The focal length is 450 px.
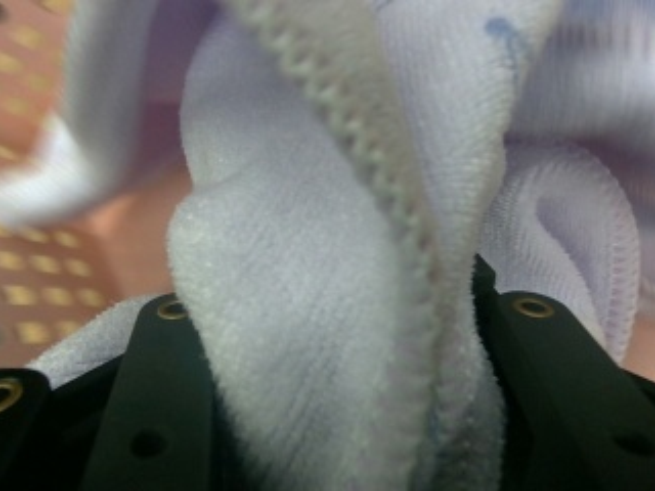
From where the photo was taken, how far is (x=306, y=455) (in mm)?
60

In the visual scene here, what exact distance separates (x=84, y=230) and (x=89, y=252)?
14 mm

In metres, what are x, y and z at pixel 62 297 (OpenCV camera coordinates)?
(-0.102, 0.020, 0.163)

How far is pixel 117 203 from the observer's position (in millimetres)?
208

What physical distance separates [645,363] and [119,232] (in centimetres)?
21.1

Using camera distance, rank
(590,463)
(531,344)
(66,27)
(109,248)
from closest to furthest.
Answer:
(590,463), (531,344), (66,27), (109,248)

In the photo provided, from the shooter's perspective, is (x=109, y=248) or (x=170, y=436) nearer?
(x=170, y=436)

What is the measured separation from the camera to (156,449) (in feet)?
0.169

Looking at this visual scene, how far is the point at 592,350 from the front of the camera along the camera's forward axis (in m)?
0.068

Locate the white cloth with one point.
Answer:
[326,307]

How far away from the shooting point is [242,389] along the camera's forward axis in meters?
0.063

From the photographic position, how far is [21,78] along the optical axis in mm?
179

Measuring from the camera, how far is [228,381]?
6.3 cm

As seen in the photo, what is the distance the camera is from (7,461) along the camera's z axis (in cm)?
4.8

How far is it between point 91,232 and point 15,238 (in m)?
0.042

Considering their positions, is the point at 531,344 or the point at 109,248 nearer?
the point at 531,344

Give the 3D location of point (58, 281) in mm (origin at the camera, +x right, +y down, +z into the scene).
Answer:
(-105, 14, 166)

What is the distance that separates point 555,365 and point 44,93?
0.714 feet
